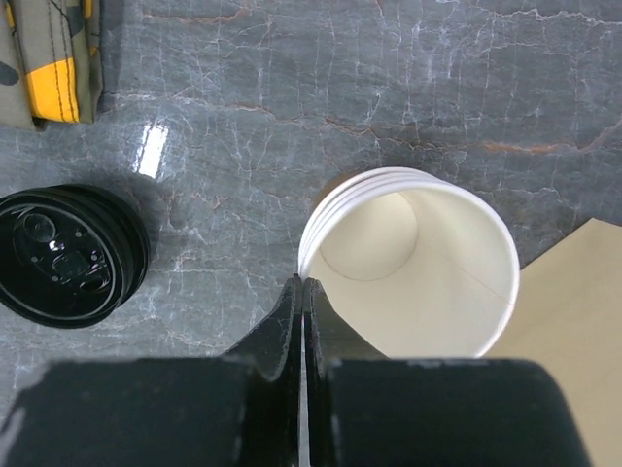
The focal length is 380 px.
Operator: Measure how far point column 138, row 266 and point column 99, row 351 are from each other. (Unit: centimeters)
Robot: Best guess: 10.6cm.
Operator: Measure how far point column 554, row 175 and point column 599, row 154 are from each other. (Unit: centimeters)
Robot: Best guess: 3.4cm.
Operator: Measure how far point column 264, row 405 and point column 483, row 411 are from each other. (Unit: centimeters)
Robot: Best guess: 2.6cm.
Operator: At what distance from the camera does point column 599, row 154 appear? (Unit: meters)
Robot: About 0.269m.
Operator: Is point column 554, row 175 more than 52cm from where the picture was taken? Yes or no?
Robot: no
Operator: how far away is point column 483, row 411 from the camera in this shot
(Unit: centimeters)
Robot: 3.1cm or so.
